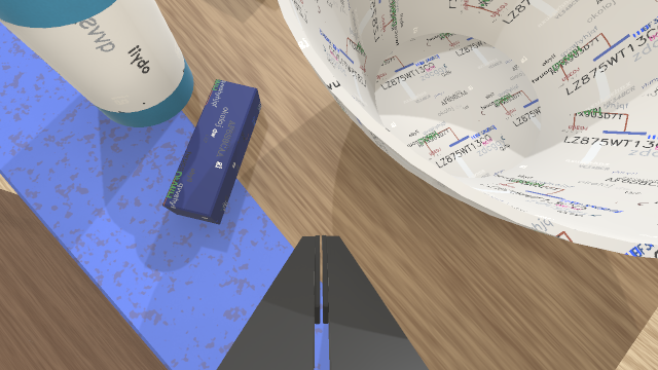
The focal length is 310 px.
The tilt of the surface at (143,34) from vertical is 0 deg.
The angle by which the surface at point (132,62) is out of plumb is 0 deg.
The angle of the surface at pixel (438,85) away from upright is 90 deg.
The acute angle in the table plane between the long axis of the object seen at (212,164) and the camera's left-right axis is 77 deg.
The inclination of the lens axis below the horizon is 70 deg.
